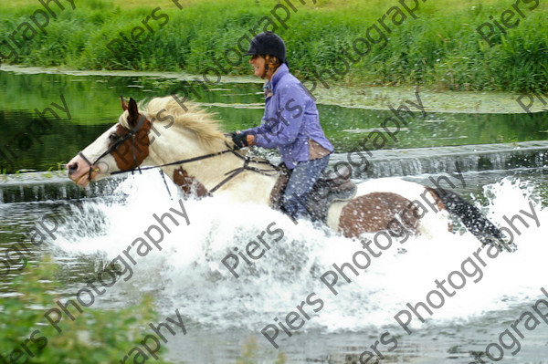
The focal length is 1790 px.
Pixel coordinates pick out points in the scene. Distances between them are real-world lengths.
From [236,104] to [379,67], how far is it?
6.16 m

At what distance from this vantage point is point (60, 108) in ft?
136

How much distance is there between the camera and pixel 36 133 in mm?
33656

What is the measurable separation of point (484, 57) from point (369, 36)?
601 centimetres

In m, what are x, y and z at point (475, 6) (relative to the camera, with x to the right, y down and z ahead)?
(5.65, -4.92, 50.16)

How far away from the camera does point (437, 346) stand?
12406mm

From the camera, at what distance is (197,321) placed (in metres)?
13.6

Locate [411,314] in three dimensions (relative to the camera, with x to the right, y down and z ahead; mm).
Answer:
(1064, 1025, 13844)

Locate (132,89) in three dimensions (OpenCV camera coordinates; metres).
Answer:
(-3.74, -2.44, 47.41)

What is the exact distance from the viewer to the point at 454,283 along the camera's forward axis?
1520cm

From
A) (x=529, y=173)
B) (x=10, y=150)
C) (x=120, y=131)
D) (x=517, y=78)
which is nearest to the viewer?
(x=120, y=131)

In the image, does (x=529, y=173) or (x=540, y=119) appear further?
(x=540, y=119)

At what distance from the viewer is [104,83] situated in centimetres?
5178

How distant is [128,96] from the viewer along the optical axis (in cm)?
4525

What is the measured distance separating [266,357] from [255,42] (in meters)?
2.98

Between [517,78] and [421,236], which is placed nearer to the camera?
[421,236]

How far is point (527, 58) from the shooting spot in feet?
132

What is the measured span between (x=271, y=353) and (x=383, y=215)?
2.27 metres

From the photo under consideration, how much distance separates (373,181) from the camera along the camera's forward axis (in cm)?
1459

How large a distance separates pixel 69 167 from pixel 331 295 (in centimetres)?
245

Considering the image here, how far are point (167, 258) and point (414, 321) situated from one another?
2.75m

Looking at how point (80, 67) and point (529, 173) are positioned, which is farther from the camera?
point (80, 67)

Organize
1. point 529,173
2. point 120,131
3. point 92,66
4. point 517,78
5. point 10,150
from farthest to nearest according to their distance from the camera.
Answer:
point 92,66 → point 517,78 → point 10,150 → point 529,173 → point 120,131
